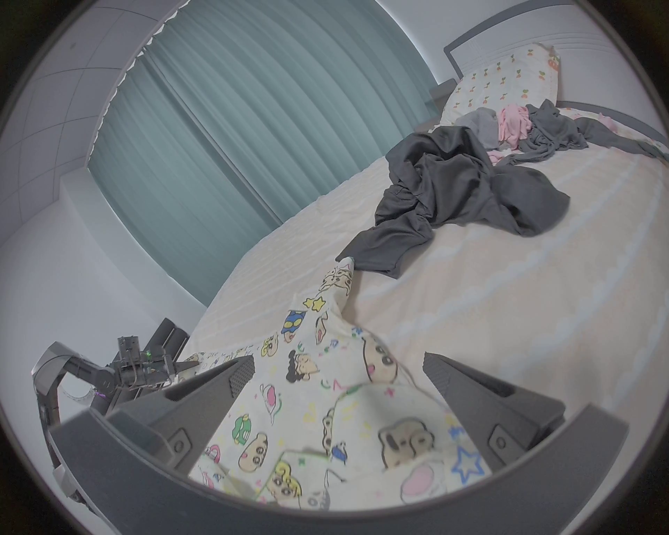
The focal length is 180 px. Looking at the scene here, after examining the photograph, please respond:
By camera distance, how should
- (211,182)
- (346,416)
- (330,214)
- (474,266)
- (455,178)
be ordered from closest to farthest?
(346,416)
(474,266)
(455,178)
(330,214)
(211,182)

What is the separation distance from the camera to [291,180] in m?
1.280

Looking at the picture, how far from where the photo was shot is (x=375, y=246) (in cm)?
28.1

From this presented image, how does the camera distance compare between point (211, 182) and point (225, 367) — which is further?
point (211, 182)

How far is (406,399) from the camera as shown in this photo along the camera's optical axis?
0.108 metres

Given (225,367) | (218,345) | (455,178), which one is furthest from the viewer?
(218,345)

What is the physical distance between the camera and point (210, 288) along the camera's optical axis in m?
1.956

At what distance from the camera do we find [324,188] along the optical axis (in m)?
1.317

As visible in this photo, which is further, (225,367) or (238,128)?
(238,128)

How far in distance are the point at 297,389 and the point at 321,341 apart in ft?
0.207

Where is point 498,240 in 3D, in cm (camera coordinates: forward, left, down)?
(16.7, -19.5, -3.2)

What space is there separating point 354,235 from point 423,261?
20.2 cm

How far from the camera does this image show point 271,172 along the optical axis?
1242mm

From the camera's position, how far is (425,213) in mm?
246

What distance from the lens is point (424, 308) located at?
17.5 cm

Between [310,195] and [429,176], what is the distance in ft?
4.091

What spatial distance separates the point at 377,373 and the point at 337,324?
6.6 centimetres

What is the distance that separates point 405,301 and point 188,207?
1.965 m

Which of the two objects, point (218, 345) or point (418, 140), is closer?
point (418, 140)

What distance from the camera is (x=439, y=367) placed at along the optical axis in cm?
7.3

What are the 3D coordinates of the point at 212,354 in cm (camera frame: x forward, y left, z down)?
(40.6, 33.3, 23.8)

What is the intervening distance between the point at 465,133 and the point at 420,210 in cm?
13.8

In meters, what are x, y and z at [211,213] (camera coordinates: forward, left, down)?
(1.416, 1.126, -0.494)
